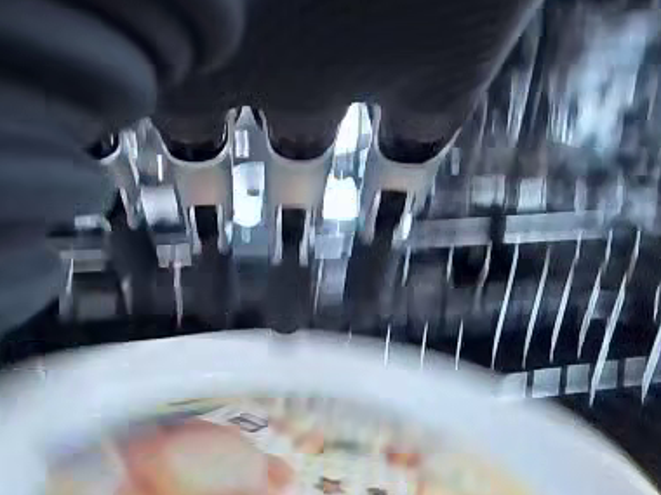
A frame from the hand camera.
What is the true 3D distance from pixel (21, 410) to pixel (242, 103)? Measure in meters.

Just about 0.132 meters.

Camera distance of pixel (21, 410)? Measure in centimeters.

Depth: 15.9 centimeters.

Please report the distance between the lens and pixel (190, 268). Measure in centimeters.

Looks like 18.3 centimeters.

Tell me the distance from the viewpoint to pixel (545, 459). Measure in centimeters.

19.3 centimeters from the camera.

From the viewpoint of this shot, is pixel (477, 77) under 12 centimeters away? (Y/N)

Y

